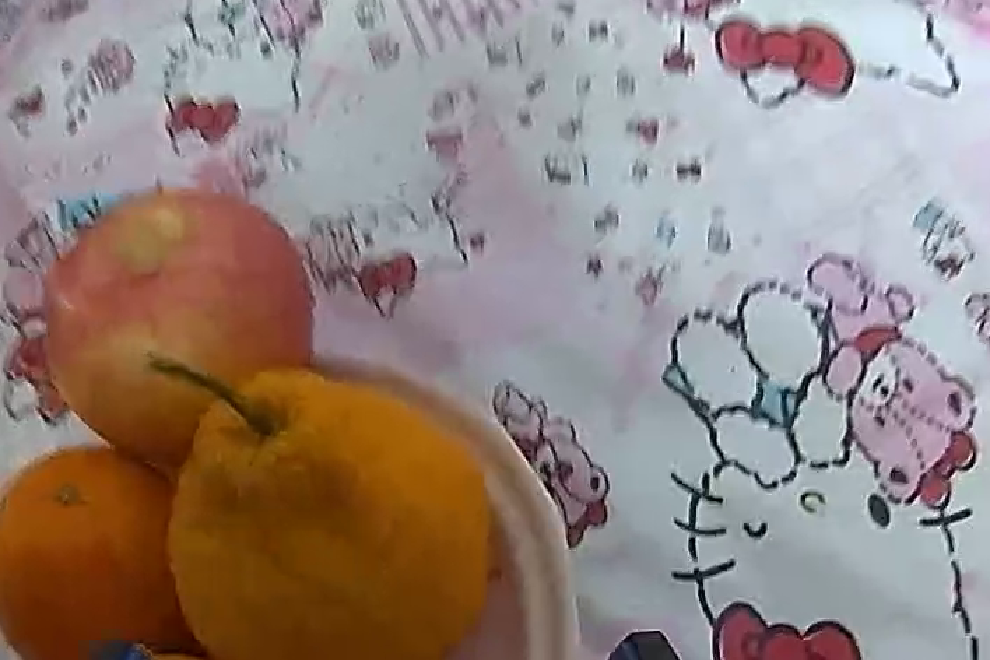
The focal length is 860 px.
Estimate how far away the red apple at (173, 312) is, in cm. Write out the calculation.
Real size: about 7.8 cm
Edges: (64, 398), (282, 229)
Apparent size = sqrt((282 - 64)^2 + (398 - 229)^2) = 276 px
Distance from the camera = focal length * real size / apparent size = 860 * 7.8 / 276 = 24.3 cm
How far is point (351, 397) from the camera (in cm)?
19.9
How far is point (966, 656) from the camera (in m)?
0.18
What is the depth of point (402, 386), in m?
0.26
